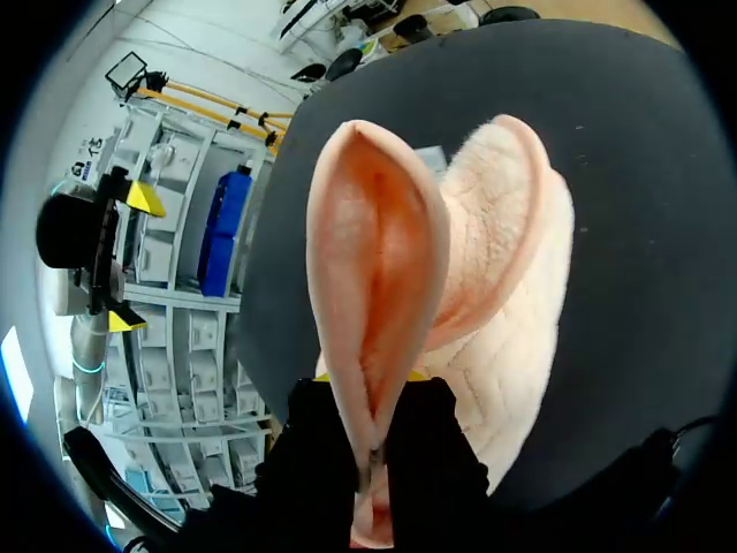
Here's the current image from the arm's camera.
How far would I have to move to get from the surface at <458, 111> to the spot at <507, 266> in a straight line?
It's about 0.173 m.

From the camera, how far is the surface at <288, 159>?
Close to 0.446 m.

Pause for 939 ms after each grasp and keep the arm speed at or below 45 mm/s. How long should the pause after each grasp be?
939 ms

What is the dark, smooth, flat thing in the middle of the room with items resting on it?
A table top

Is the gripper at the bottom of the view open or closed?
Closed, pinching something

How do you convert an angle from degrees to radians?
Multiply the degrees by pi and divide by 180.

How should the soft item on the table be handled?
Gently, without pulling or tearing it

